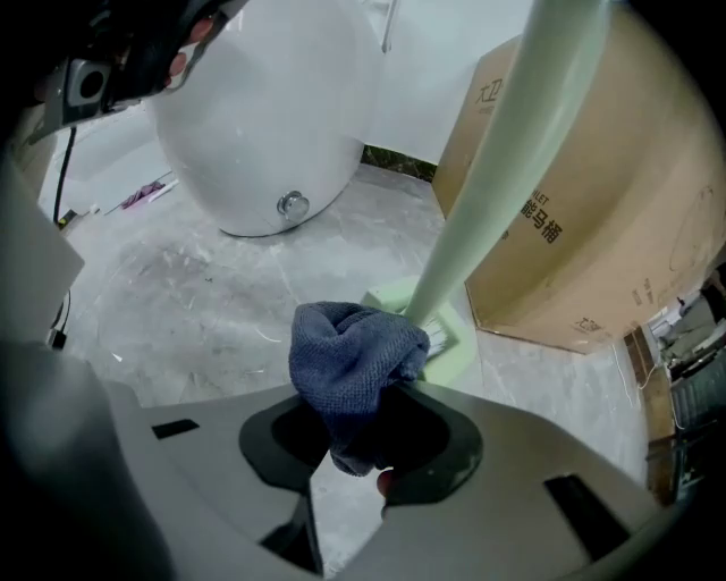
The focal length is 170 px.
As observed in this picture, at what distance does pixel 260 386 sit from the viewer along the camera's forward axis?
16.8 centimetres

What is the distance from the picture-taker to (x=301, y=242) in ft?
1.037

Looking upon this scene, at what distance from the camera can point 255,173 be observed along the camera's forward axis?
0.198m

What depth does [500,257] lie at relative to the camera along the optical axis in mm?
243

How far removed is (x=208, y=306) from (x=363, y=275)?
256 mm

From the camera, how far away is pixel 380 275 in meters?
0.305

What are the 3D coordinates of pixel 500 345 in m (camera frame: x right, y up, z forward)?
(0.250, -0.098, 0.256)

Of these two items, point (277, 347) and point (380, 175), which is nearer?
point (277, 347)

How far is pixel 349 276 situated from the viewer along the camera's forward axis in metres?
0.289

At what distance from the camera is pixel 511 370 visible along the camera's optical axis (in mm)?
229

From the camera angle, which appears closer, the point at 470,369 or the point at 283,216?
the point at 470,369

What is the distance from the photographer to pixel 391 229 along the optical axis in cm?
40.2

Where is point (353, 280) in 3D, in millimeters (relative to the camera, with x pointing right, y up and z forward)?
(-18, 19, 285)

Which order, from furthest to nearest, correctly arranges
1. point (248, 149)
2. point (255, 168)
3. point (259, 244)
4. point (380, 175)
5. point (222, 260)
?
point (380, 175)
point (259, 244)
point (222, 260)
point (255, 168)
point (248, 149)

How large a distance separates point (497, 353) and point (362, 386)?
0.296 metres

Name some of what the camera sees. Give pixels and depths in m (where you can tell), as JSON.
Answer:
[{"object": "white bristles", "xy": [438, 336], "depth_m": 0.134}, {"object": "brush handle", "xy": [499, 193]}, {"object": "cloth", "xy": [352, 361]}]

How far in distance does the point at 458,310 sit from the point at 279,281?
1.020 ft

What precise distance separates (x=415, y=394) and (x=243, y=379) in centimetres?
20.0
